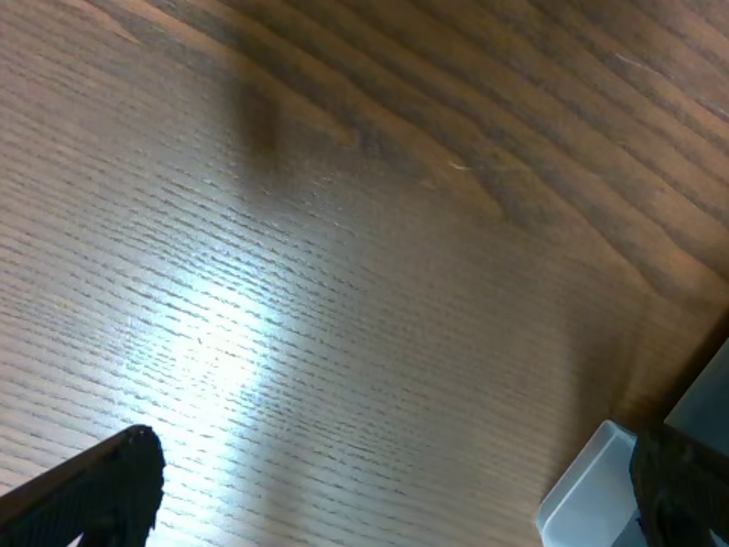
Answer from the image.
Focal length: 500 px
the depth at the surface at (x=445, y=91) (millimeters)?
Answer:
170mm
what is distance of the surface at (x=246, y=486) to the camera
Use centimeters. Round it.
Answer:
21cm
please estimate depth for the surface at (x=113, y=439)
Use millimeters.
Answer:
86mm
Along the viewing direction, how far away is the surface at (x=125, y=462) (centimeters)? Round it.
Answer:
9cm
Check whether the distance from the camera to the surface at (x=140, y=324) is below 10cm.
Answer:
no
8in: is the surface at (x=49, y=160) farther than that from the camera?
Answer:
no
